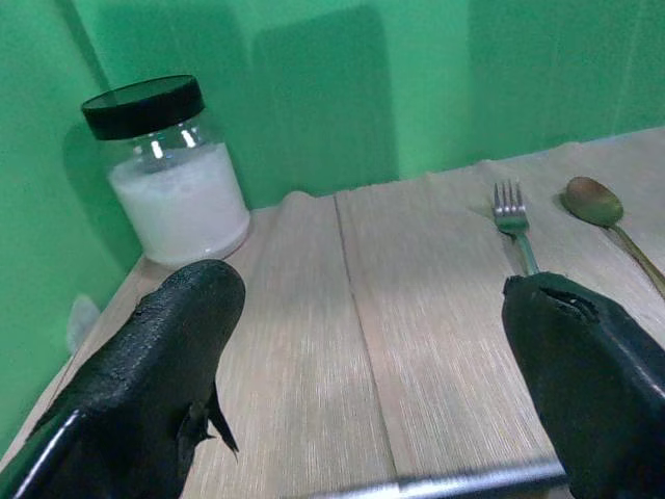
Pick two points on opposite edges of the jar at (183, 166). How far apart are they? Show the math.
Physical size ≈ 10.8 cm
Edge pixels: (115, 193), (228, 150)
Apparent size = sqrt((228 - 115)^2 + (193 - 150)^2) = 121 px
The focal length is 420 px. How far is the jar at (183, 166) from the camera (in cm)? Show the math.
Distance from the camera = focal length * physical size / apparent size = 420 * 10.8 / 121 = 37.5 cm
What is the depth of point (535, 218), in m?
0.374
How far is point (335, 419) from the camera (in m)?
0.249
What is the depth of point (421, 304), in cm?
31.5
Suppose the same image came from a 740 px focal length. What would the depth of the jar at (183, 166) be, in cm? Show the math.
Distance from the camera = focal length * physical size / apparent size = 740 * 10.8 / 121 = 66.0 cm
